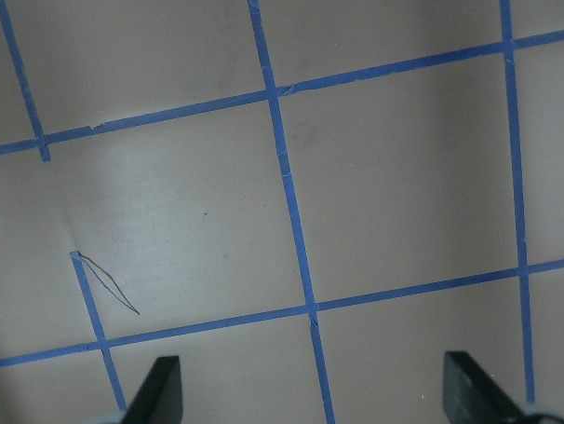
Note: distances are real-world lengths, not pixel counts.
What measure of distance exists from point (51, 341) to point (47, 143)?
23.1 centimetres

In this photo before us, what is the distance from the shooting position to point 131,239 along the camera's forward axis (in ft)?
1.557

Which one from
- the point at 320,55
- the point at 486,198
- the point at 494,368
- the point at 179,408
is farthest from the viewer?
the point at 494,368

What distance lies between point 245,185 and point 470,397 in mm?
357

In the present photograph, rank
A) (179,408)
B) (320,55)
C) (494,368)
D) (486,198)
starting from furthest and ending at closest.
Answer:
(494,368) → (486,198) → (320,55) → (179,408)

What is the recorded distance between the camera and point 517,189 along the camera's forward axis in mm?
462

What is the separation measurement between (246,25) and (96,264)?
0.990ft

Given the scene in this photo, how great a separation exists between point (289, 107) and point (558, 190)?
0.299m

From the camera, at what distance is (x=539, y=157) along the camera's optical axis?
45.4cm

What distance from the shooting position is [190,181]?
459 millimetres

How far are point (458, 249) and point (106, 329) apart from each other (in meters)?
0.409

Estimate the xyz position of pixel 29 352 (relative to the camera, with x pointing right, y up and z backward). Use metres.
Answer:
(-0.298, -0.166, -0.508)

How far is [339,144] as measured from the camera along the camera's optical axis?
451mm

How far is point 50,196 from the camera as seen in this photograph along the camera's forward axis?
0.462m

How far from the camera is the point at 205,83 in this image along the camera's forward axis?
43.5 centimetres

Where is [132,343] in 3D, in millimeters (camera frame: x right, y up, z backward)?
(-174, -153, -505)

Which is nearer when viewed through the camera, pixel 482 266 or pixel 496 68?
pixel 496 68

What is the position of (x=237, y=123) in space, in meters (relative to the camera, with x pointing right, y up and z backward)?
(-0.046, 0.091, -0.445)

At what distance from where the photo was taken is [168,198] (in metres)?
0.463

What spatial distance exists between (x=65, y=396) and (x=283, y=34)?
1.599 ft

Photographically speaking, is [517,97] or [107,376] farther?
[107,376]

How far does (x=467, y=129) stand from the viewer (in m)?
0.447

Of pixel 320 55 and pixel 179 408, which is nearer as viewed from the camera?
pixel 179 408
